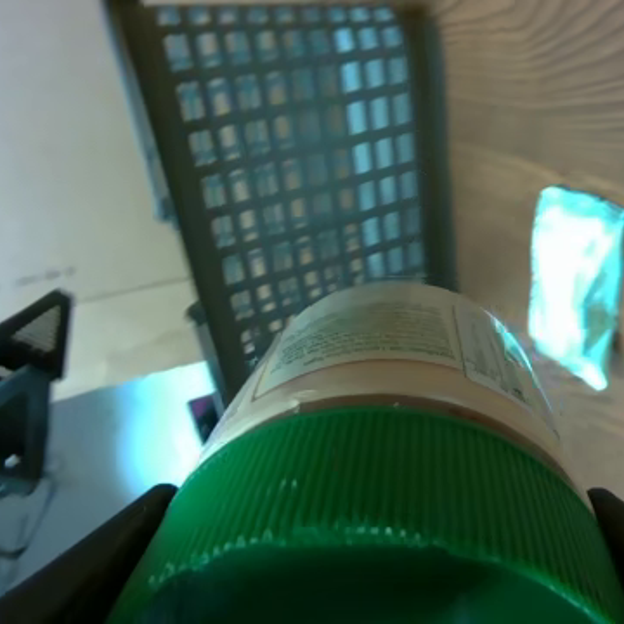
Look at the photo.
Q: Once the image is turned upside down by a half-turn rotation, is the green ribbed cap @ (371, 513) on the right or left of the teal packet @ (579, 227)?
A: Right.
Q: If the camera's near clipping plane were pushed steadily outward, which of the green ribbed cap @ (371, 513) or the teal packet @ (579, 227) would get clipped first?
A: The green ribbed cap.
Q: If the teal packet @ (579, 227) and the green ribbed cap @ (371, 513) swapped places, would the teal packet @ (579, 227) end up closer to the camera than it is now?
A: Yes.
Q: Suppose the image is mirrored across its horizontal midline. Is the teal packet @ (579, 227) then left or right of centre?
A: Right.
